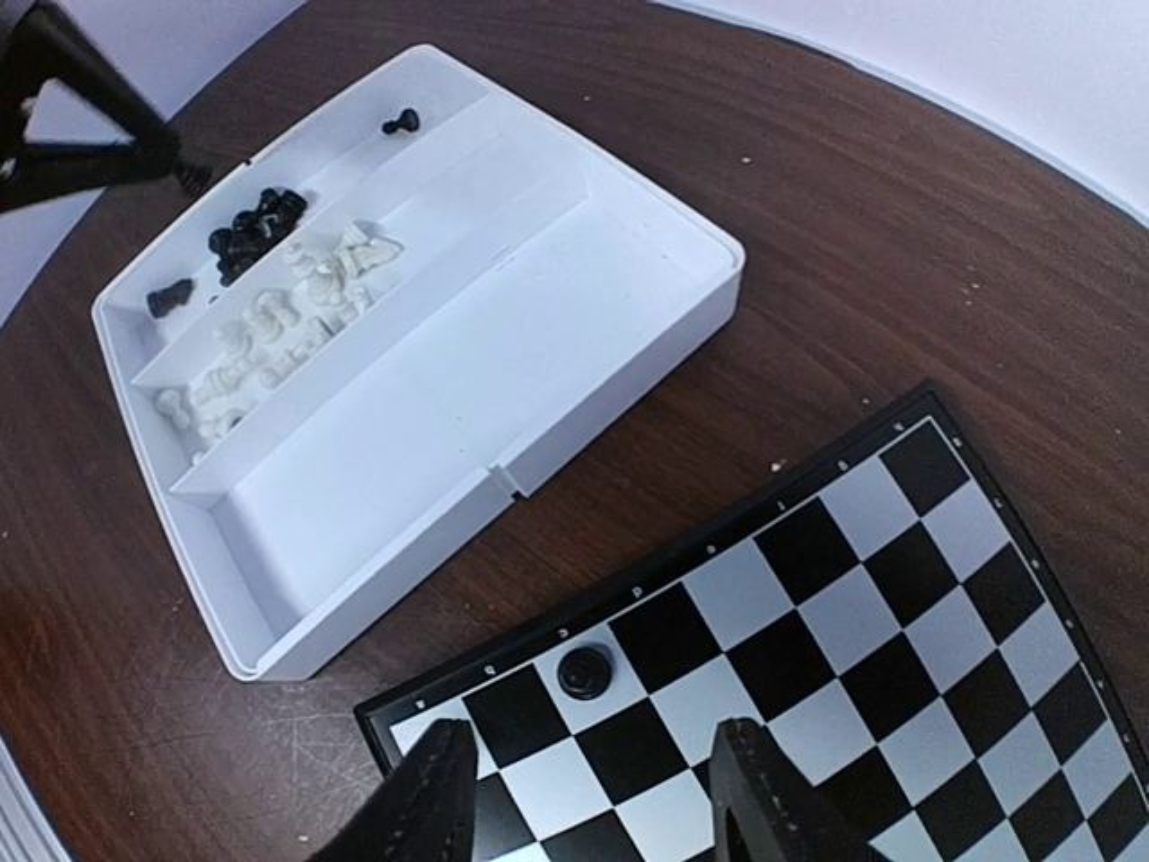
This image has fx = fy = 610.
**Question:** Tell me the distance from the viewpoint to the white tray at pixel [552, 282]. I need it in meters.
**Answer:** Looks like 0.292 meters.

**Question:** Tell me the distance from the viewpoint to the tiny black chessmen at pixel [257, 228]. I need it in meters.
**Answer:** Looks like 0.327 meters.

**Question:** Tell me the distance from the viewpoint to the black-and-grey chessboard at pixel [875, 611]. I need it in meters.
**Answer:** Looks like 0.206 meters.

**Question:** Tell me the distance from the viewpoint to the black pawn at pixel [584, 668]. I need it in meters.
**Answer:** Looks like 0.208 meters.

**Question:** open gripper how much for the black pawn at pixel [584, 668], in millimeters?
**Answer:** 19 millimeters or so.

